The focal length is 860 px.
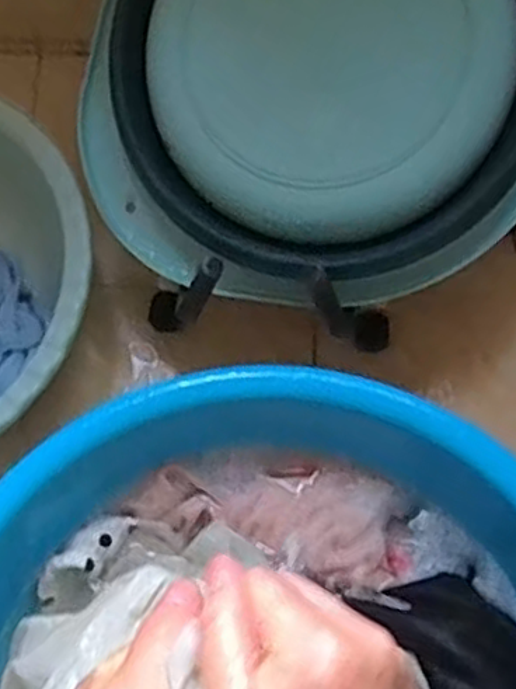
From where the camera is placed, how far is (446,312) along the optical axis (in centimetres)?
82.1

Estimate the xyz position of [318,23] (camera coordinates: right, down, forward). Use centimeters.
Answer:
(4.5, -23.8, 63.7)

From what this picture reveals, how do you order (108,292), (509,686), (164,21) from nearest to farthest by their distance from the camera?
(509,686) < (164,21) < (108,292)

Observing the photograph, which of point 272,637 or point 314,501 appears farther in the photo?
point 314,501

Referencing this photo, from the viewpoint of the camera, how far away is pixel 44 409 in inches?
32.08

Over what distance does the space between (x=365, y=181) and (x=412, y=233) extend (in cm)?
5.5

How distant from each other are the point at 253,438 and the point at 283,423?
28 mm

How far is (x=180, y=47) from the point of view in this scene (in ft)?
2.142

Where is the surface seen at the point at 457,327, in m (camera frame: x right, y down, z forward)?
(0.190, -0.016, 0.818)

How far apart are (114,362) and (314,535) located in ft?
0.879

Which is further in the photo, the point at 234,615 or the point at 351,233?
the point at 351,233

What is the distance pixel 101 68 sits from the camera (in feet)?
2.265

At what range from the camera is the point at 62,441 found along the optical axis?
0.613 meters

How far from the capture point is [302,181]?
645mm

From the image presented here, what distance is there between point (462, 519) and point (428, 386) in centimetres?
17.0

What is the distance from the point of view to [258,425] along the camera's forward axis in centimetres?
69.5

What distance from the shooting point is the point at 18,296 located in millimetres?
792

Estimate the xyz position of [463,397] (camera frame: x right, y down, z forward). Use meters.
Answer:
(0.193, 0.050, 0.808)

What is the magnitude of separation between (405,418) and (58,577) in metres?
0.289

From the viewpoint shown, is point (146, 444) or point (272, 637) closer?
point (272, 637)

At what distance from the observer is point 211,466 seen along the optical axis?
690mm

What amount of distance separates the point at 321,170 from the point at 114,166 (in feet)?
0.592

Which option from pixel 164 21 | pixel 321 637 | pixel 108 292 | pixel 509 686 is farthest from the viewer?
pixel 108 292
